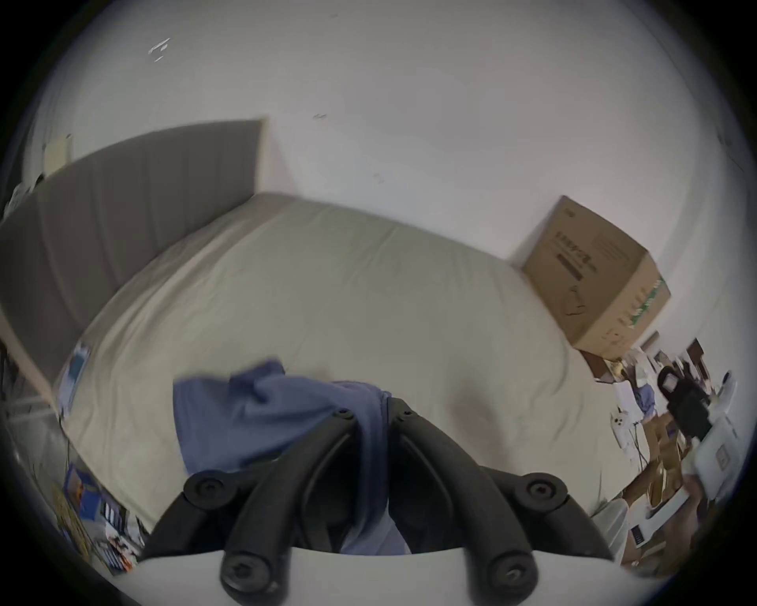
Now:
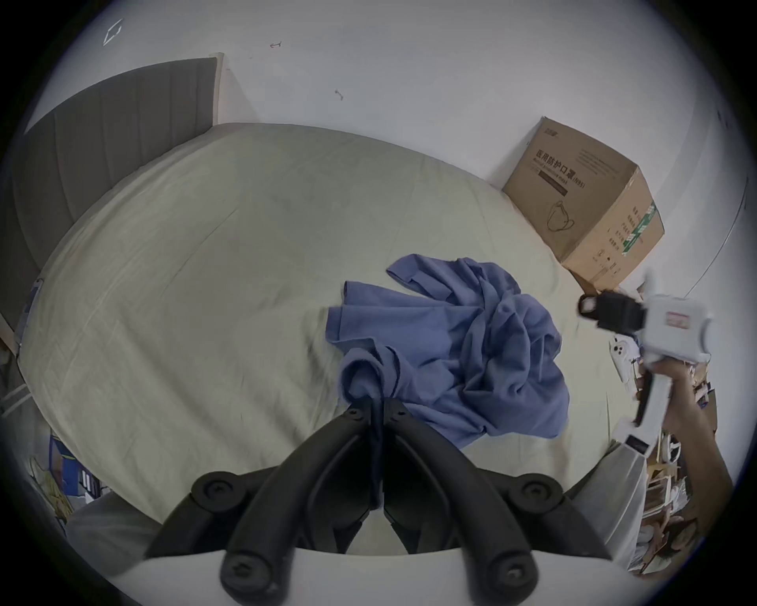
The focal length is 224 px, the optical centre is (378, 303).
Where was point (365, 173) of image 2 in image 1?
[410, 283]
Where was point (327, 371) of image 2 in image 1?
hidden
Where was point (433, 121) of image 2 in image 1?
[463, 207]
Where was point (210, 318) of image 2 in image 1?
hidden
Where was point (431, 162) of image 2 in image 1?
[461, 251]
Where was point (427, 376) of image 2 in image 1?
hidden
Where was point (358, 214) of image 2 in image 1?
[411, 339]
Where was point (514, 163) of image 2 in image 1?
[534, 242]
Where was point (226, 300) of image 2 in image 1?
hidden
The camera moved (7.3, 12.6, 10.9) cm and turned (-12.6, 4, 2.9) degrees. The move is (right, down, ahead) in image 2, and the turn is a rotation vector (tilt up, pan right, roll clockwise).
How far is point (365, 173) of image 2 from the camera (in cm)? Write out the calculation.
In image 1: (410, 283)
Lens distortion: too large to triangulate
Depth by eye ≈ 50.1 cm
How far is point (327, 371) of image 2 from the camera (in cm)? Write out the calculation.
In image 1: hidden, so can't triangulate
Depth by eye ≈ 19.9 cm
